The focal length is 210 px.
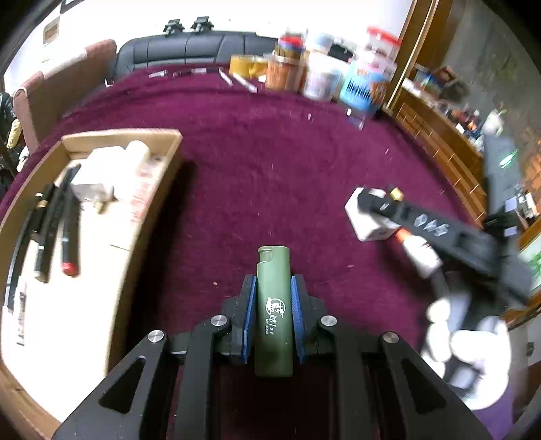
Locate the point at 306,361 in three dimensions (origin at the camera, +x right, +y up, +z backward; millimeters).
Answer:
(13, -49, -64)

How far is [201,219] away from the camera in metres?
0.166

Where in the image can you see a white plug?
[94,175]

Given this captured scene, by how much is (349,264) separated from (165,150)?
210 millimetres

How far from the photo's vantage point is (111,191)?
14.6cm

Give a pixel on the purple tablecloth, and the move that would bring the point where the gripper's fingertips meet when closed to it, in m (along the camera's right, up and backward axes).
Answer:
(270, 163), offset (-0.001, 0.108, -0.095)

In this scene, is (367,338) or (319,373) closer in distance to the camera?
(367,338)

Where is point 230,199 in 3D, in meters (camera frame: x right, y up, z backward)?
(-0.037, 0.026, -0.185)

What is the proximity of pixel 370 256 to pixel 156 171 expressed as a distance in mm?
219

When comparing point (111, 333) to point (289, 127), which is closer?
point (111, 333)

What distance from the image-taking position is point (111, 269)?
12.1cm

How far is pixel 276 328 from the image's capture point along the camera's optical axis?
96 mm

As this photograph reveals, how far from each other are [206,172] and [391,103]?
1526 millimetres

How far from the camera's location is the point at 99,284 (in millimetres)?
112

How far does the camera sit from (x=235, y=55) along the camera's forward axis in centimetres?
96.0

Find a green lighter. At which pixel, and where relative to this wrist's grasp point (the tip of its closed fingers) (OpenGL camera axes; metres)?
[273,315], offset (0.001, -0.010, 0.031)

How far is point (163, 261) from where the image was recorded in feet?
0.454

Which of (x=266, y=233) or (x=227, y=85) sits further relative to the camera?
(x=227, y=85)

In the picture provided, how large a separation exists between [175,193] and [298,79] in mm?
373

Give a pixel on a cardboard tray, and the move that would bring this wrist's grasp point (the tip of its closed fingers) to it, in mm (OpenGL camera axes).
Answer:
(149, 216), offset (-88, 43, 0)

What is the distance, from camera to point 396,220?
11.5 centimetres
